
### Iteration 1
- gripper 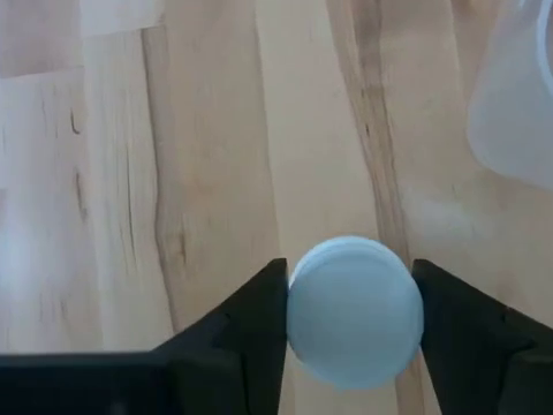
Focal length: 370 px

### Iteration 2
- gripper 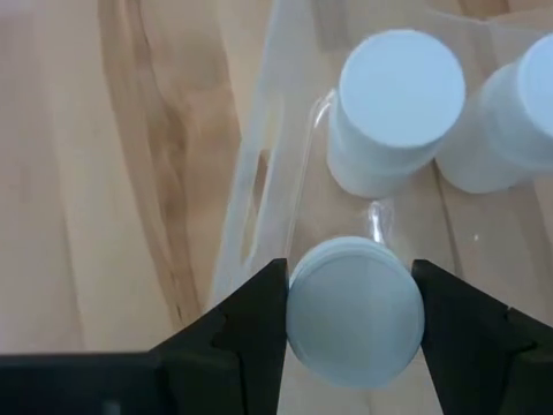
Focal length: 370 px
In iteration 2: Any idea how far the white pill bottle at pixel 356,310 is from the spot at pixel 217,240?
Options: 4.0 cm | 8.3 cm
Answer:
8.3 cm
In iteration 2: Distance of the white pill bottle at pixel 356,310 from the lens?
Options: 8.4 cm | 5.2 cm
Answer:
8.4 cm

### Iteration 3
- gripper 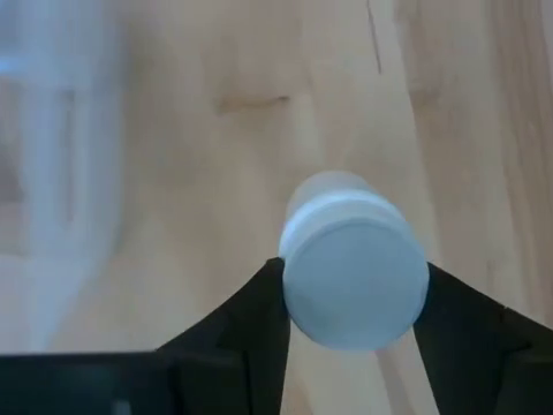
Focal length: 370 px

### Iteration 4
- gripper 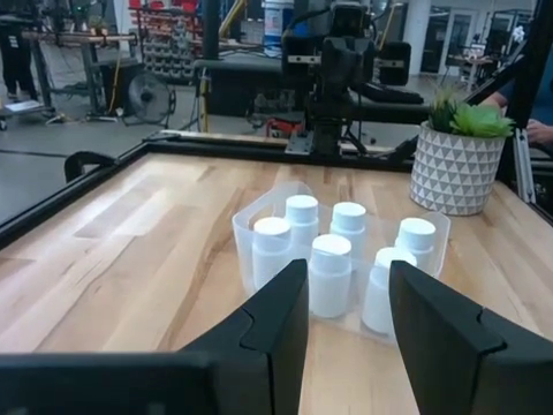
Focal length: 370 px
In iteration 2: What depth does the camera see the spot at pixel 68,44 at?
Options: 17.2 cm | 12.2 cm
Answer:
17.2 cm
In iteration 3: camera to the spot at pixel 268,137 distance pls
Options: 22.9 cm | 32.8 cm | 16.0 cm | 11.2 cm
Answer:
16.0 cm
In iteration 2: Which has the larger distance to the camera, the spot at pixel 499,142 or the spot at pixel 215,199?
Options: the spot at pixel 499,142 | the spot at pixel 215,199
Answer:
the spot at pixel 215,199
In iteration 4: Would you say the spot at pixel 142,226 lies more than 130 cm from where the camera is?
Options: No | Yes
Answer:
No
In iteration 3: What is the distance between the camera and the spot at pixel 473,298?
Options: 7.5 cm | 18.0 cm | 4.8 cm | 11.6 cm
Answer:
7.5 cm
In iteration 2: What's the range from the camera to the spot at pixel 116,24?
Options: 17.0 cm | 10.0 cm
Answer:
17.0 cm
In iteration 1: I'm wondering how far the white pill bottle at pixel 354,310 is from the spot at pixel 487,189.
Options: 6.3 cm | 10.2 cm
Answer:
10.2 cm
